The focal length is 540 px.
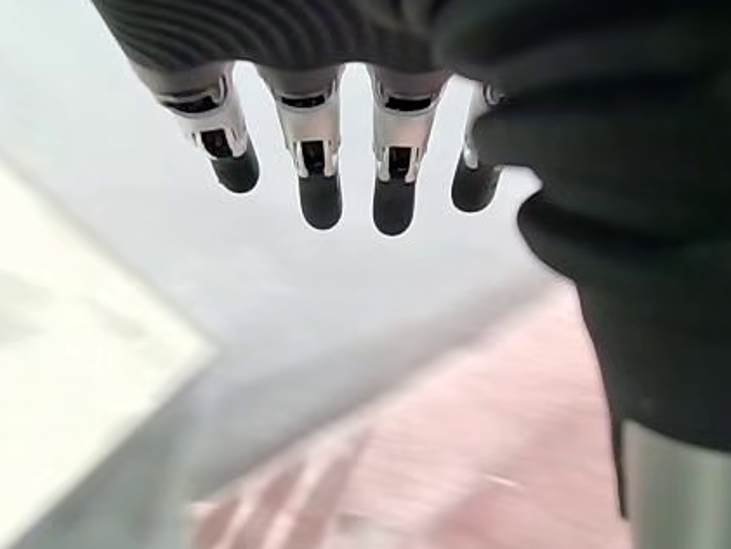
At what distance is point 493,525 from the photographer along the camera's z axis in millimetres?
320

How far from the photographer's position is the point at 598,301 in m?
0.07

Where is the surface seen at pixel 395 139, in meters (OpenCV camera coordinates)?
(0.008, -0.036, 0.147)

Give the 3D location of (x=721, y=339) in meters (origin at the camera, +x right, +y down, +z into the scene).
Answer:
(0.040, 0.007, 0.061)

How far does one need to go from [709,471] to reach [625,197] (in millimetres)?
40

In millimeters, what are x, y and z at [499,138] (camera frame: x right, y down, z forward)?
(17, -17, 69)

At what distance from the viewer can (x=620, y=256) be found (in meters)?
0.06

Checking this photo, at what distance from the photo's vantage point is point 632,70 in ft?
0.17

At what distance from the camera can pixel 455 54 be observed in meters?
0.07

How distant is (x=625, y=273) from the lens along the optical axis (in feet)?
0.21

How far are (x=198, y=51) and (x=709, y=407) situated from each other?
98mm

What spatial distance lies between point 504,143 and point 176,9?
0.06 meters

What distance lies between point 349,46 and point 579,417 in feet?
0.86

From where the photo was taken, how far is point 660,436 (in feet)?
0.24

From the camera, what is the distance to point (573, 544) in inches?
12.32

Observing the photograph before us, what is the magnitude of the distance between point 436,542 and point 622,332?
12.00 inches

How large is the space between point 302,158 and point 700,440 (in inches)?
4.93

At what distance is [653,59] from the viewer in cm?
5.1
